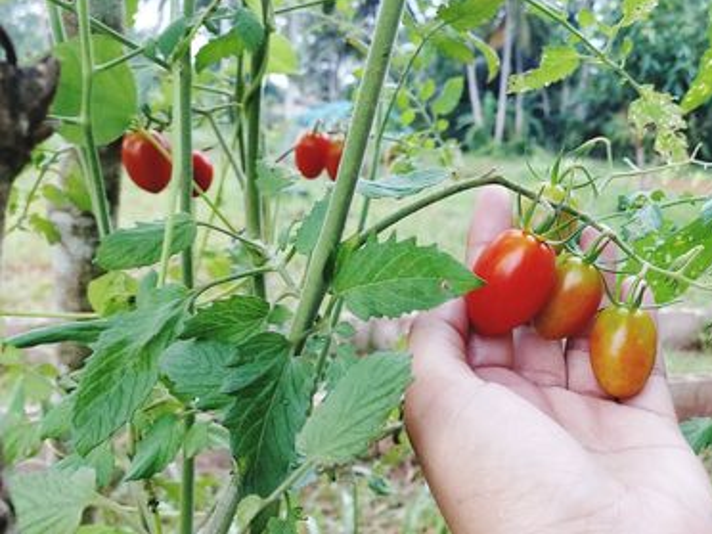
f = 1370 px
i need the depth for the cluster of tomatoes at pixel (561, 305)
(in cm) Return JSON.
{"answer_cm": 48.1}
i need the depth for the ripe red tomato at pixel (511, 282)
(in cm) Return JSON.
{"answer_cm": 45.9}
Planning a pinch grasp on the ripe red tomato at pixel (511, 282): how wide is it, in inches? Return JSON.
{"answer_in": 1.1}
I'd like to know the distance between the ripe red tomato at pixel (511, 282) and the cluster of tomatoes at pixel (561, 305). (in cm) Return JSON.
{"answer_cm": 2.9}
